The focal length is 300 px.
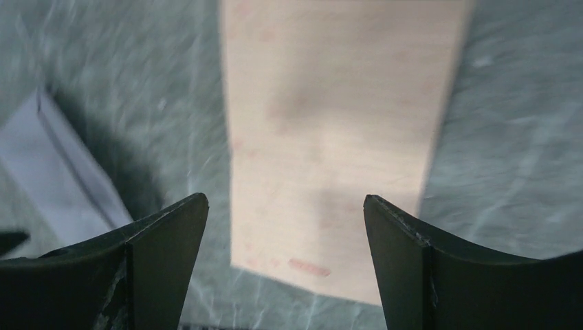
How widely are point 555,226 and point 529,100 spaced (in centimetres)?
8.3

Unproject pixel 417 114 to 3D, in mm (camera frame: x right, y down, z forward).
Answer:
(76, -31, 187)

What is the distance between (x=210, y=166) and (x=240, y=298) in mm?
130

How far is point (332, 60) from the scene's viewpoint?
0.191m

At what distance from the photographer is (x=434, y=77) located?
178 millimetres

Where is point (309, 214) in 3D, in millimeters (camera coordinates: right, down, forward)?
(9, 39, 230)

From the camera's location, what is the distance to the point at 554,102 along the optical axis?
166 mm

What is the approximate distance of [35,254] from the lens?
349 mm

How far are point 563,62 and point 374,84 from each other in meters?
0.099

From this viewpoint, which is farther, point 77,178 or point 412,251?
point 77,178

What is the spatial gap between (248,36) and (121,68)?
0.373 ft

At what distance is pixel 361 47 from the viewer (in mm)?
184

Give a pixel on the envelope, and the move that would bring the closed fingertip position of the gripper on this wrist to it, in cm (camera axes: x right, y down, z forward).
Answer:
(55, 158), offset (-22.8, -2.4, 13.6)

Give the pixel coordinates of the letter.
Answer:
[337, 137]

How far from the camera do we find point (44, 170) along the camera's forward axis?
295 millimetres

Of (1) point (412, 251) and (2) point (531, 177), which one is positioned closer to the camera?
(1) point (412, 251)

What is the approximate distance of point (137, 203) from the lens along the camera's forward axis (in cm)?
27.7

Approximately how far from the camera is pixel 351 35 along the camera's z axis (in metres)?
0.183

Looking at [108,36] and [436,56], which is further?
[108,36]
